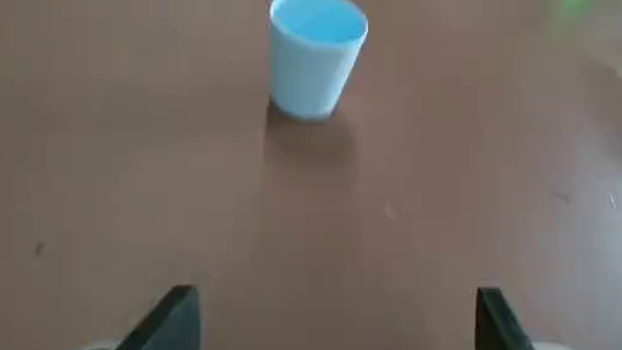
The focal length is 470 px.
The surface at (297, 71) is 0.043 metres above the table.
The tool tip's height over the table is 0.139 metres.
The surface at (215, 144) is 0.000 metres above the table.
